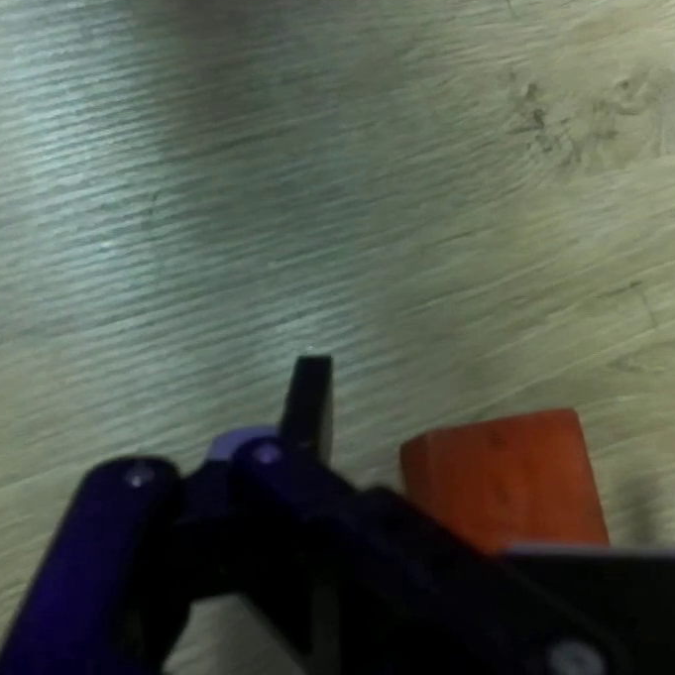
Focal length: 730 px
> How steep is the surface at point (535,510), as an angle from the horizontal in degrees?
3°
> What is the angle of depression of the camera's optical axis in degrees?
76°
